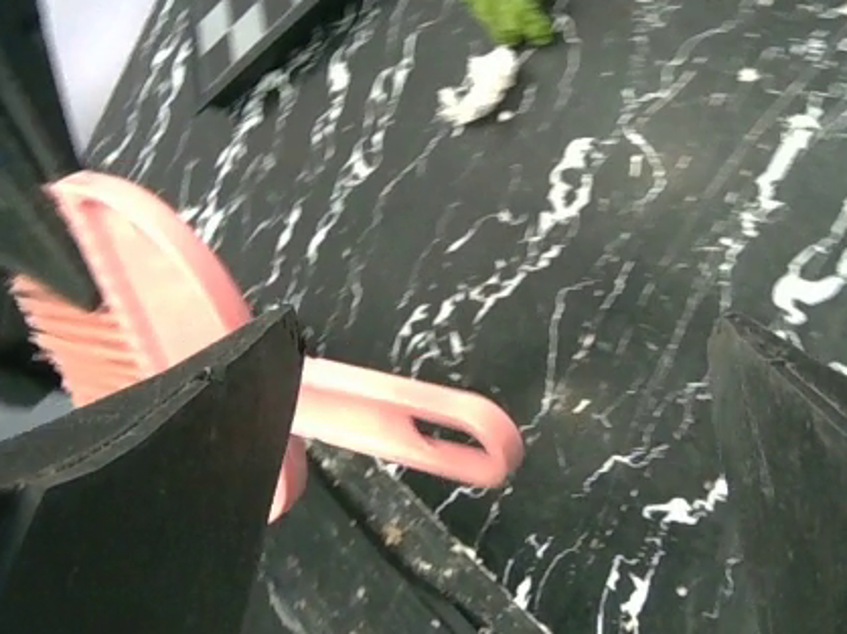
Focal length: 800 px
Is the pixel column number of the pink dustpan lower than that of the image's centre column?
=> yes
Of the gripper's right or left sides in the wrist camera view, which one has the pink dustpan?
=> left
